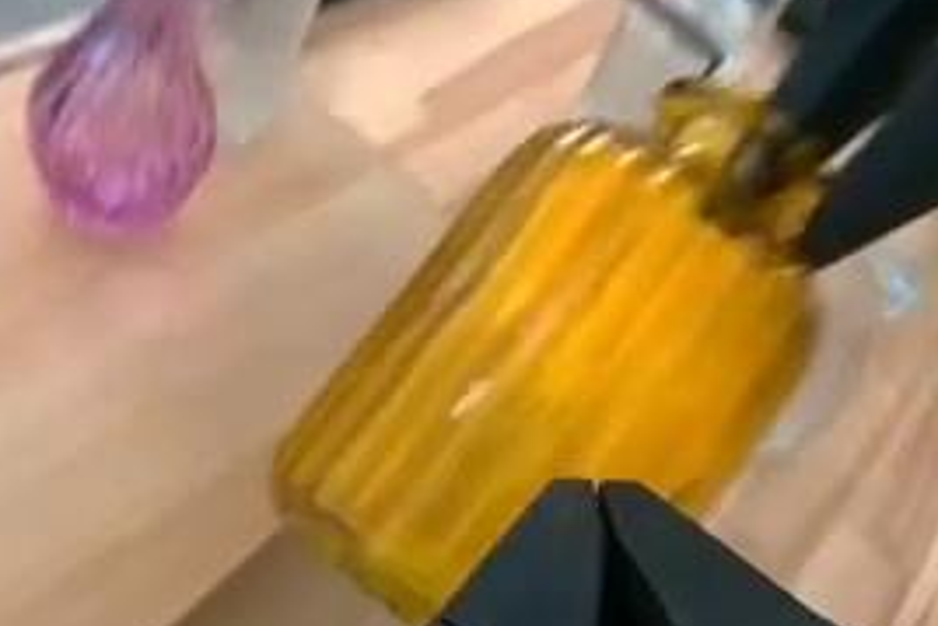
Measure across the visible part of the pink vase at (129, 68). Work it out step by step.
True size ≈ 4.9 cm
Opposite edges: (46, 64), (206, 72)
Apparent size = √((206 − 46)² + (72 − 64)²) = 160 px
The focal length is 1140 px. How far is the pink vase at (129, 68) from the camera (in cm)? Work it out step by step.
Distance from the camera = focal length × true size ÷ apparent size = 1140 × 4.9 ÷ 160 = 34.9 cm
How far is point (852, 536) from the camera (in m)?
0.523
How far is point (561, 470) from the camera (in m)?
0.174
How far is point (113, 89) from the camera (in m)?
0.347
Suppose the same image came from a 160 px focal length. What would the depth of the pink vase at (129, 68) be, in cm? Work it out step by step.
Distance from the camera = focal length × true size ÷ apparent size = 160 × 4.9 ÷ 160 = 4.9 cm
